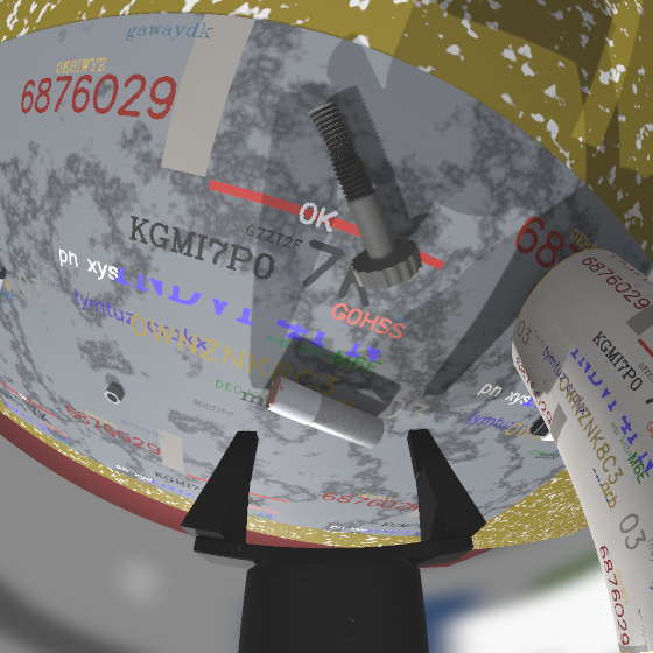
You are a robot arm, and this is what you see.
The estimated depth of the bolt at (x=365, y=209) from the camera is 0.070 m.
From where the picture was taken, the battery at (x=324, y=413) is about 0.116 m away.
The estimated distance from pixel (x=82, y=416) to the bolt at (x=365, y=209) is 0.218 m.
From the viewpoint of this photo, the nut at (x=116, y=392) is 0.131 m away.
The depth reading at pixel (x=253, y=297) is 0.101 m.
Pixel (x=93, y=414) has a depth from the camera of 0.154 m.
